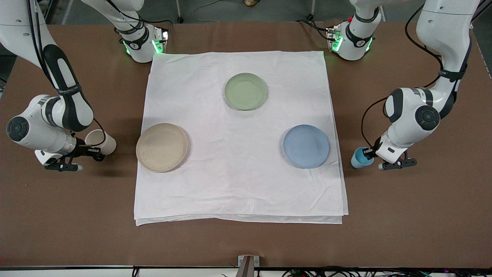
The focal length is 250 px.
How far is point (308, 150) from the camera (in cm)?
110.2
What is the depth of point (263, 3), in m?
2.508
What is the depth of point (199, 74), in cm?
124.4
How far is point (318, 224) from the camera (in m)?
1.008
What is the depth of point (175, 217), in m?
1.013
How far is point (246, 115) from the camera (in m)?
1.170
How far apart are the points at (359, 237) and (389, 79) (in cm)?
75.9
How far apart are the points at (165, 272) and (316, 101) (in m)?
0.963
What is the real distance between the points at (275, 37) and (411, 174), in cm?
90.4
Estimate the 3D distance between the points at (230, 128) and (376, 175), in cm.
65.4
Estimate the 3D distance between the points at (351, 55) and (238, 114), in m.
0.634
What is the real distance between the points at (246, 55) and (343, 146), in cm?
64.5
